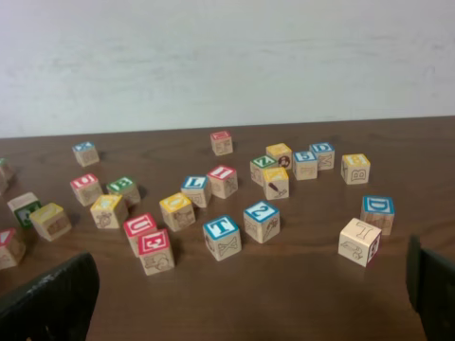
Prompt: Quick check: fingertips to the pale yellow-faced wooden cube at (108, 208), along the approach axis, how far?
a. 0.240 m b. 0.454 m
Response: a. 0.240 m

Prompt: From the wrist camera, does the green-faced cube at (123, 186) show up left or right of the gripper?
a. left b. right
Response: a. left

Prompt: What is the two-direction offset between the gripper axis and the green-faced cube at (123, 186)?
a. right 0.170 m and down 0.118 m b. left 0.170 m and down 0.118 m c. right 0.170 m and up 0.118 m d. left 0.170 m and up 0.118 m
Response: b. left 0.170 m and down 0.118 m

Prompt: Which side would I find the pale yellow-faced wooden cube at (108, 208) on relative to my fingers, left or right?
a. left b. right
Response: a. left

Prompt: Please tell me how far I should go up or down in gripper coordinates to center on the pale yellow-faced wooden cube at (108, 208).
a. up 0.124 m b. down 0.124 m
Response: b. down 0.124 m

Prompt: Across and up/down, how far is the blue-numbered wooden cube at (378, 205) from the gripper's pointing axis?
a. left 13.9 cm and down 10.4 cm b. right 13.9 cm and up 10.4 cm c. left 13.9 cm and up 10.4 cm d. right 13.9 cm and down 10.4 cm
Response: d. right 13.9 cm and down 10.4 cm

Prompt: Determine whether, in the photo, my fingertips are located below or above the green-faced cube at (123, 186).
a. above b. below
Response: b. below

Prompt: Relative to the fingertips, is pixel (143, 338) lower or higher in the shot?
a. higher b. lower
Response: b. lower

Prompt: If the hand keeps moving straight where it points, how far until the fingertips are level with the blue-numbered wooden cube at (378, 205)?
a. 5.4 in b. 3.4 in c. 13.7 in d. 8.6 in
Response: d. 8.6 in

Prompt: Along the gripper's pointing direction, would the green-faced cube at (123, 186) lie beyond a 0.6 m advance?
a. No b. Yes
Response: a. No

